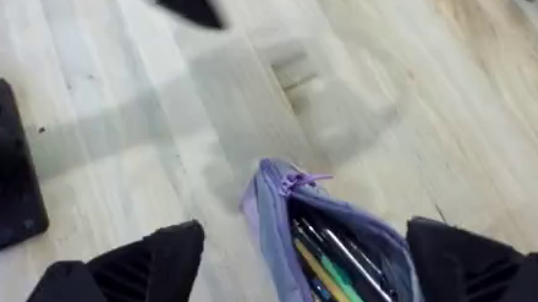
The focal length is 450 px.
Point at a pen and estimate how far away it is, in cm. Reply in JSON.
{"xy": [314, 265], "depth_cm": 41.4}
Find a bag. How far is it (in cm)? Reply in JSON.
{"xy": [287, 204], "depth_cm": 38.5}
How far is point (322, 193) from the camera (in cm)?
38.3
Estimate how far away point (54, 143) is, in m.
0.503
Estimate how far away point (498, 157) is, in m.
0.492
